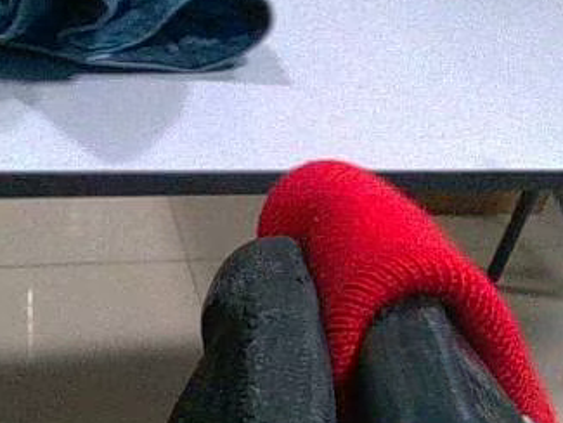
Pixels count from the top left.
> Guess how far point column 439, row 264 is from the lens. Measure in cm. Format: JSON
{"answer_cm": 7.2}
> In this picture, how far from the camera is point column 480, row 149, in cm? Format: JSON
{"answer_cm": 43.9}
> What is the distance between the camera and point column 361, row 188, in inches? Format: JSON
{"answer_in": 3.5}
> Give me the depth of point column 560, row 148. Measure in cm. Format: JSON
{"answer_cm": 46.6}
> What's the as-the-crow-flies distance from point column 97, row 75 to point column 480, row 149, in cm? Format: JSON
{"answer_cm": 23.7}
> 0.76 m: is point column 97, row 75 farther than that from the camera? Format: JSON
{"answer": false}
